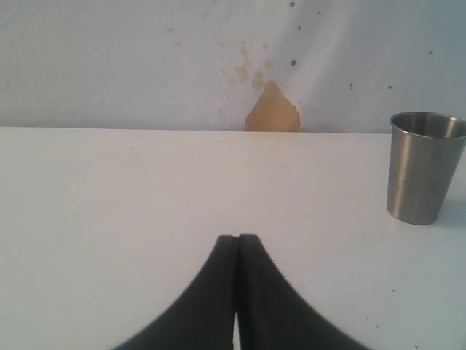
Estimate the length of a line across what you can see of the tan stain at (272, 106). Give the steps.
Physical span ≈ 9.7 cm
Edge pixels: (272, 81), (272, 130)
Span in pixels = 130 - 81 = 49 px
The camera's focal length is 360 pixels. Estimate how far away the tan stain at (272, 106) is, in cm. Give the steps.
Depth = focal length * physical span / span in pixels = 360 * 9.7 / 49 = 71.3 cm
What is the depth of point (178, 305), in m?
0.075
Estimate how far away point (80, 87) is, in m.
0.687
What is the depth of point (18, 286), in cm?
35.5
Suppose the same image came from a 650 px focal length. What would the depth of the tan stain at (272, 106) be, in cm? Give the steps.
Depth = focal length * physical span / span in pixels = 650 * 9.7 / 49 = 128.7 cm
